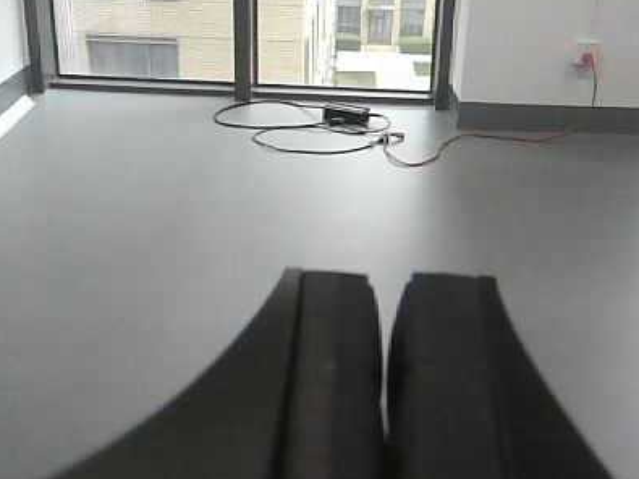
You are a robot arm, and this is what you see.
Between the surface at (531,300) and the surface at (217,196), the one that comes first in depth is the surface at (531,300).
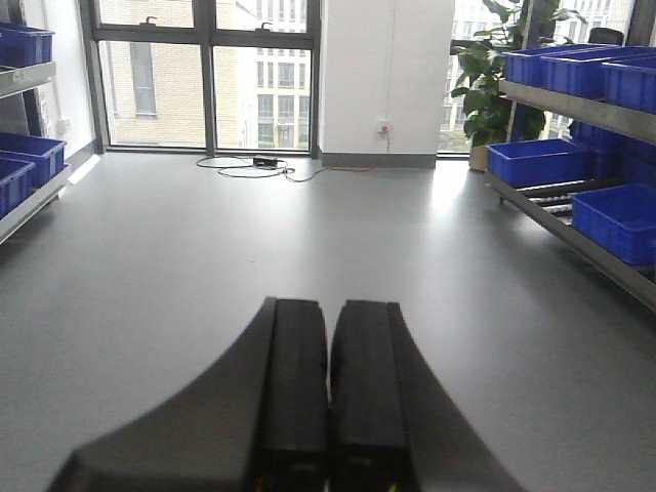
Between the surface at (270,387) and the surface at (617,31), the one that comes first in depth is the surface at (270,387).
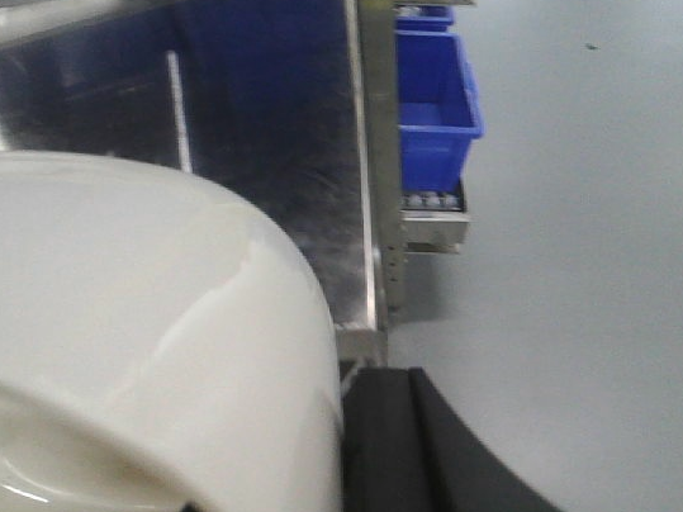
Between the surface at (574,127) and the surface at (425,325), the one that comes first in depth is the surface at (425,325).
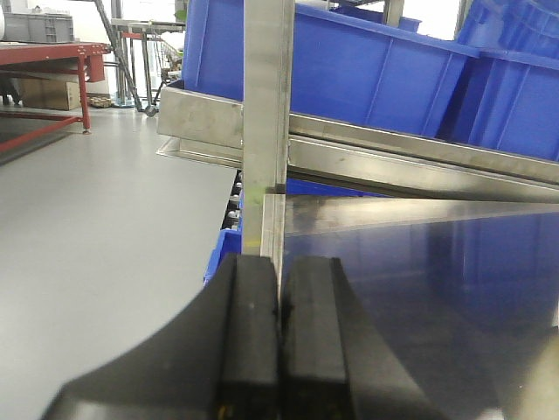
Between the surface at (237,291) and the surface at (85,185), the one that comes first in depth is the surface at (237,291).
